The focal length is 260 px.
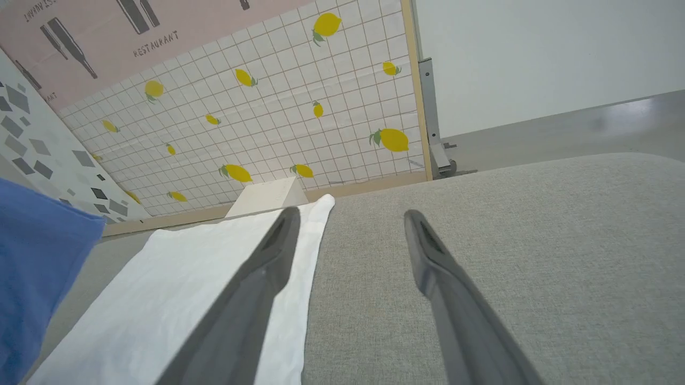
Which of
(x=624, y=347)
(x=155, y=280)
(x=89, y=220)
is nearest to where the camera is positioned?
(x=624, y=347)

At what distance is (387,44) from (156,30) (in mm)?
643

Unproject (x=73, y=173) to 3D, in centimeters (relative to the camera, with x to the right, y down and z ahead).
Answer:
(-118.1, -7.8, 111.1)

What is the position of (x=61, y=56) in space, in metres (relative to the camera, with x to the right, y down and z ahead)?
(-0.901, -0.432, 0.792)

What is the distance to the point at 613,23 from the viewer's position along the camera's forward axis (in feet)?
2.321

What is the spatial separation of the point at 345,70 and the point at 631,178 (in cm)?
63.0

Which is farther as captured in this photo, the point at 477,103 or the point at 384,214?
the point at 477,103

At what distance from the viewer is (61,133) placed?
982 mm

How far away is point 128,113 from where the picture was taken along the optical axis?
897 mm

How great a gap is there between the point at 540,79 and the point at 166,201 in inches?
59.08

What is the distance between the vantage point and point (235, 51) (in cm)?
73.1

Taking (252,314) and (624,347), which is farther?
(624,347)

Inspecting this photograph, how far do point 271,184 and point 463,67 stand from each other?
0.765 m

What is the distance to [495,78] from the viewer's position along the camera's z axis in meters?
0.846

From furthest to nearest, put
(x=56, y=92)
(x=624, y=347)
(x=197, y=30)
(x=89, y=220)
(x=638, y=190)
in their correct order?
(x=56, y=92), (x=197, y=30), (x=638, y=190), (x=89, y=220), (x=624, y=347)

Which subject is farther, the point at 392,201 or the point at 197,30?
the point at 197,30

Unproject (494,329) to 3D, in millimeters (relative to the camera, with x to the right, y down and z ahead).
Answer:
(36, 33, 61)

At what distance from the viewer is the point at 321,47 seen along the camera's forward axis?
0.699 metres

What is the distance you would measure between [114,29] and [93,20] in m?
0.064

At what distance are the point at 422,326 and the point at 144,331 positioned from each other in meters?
0.300

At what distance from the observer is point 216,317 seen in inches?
2.38

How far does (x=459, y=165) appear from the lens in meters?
0.974

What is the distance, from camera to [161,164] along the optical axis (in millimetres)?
1024
